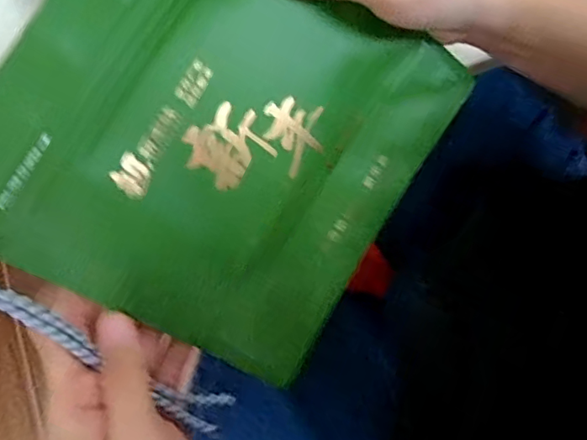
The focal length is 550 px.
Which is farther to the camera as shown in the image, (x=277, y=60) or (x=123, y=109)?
(x=277, y=60)

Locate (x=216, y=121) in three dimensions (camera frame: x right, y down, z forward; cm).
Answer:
(-3.5, -4.5, 24.3)

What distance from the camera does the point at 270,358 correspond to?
0.950 feet

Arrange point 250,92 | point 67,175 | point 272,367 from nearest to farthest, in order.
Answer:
1. point 67,175
2. point 250,92
3. point 272,367

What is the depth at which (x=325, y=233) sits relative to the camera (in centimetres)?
29.5

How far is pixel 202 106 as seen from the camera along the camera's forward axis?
239 millimetres

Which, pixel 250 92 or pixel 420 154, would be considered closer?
pixel 250 92

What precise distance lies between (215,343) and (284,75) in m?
0.134

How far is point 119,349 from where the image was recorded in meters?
0.238

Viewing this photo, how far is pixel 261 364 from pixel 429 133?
0.499ft

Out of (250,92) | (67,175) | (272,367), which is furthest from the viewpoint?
(272,367)

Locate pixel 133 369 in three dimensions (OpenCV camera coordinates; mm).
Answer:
(-67, 61, 237)

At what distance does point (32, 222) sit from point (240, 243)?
0.320ft

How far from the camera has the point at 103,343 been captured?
0.242 meters

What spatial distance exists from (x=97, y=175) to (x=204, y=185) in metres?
0.050

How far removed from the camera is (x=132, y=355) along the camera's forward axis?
240 mm

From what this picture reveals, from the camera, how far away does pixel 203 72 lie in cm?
23.5

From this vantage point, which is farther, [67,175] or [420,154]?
[420,154]

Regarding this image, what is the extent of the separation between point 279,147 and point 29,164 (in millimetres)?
111

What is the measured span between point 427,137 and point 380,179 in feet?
0.121

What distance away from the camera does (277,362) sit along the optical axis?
29.1 centimetres

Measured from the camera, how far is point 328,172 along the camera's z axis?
285mm

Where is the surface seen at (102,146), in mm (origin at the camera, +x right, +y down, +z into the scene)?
(-79, -31, 221)
